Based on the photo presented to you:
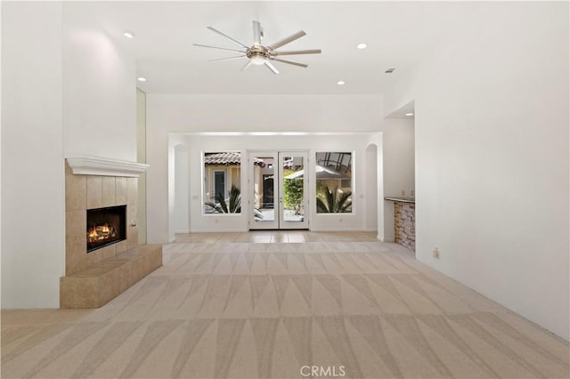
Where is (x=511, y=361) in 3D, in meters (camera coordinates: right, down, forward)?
(1.51, 1.15, 2.01)

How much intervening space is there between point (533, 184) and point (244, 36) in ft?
11.5

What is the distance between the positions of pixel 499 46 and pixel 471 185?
4.69 ft

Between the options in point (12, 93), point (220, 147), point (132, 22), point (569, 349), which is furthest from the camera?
point (220, 147)

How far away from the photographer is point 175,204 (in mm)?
8016

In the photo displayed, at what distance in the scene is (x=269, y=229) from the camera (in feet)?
27.0

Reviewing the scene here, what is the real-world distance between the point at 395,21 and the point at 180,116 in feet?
14.6

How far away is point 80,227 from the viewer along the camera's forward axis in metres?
3.18

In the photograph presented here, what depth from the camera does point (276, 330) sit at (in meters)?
2.46

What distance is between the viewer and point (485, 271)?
10.4 ft

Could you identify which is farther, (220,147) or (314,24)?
(220,147)

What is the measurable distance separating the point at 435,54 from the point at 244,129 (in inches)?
144

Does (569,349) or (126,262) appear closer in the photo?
(569,349)

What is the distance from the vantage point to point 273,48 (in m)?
3.48

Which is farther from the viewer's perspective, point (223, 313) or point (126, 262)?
point (126, 262)

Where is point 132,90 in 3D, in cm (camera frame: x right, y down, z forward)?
(-223, -145, 440)

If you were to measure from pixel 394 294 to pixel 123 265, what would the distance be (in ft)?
9.94

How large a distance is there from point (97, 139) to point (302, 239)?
4459mm

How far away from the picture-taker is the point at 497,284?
299 cm

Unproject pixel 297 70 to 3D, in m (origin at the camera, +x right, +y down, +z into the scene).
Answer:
(0.20, -1.97, 5.01)

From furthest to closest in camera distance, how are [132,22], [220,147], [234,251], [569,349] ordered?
1. [220,147]
2. [234,251]
3. [132,22]
4. [569,349]

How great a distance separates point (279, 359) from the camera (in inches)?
81.0

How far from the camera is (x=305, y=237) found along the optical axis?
6973 millimetres
